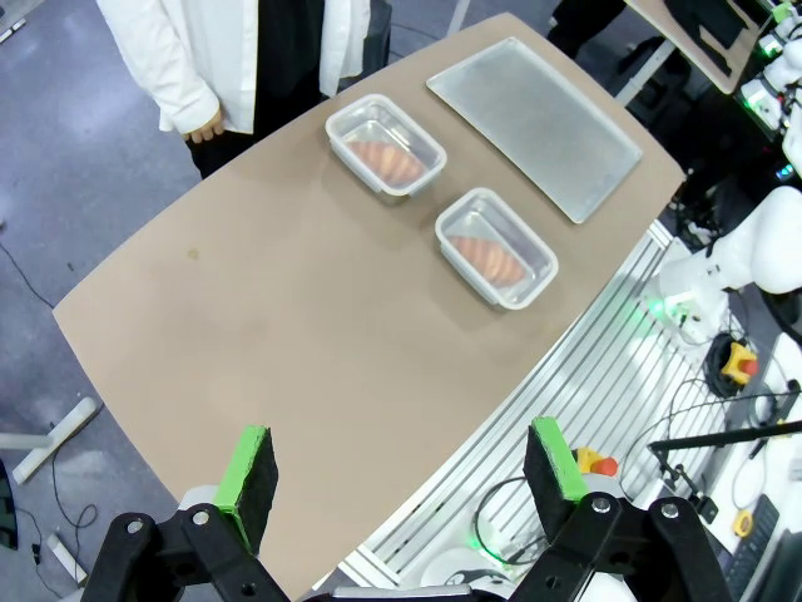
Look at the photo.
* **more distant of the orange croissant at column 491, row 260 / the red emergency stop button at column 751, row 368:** The red emergency stop button
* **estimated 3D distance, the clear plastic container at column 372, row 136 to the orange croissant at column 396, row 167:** 0.08 m
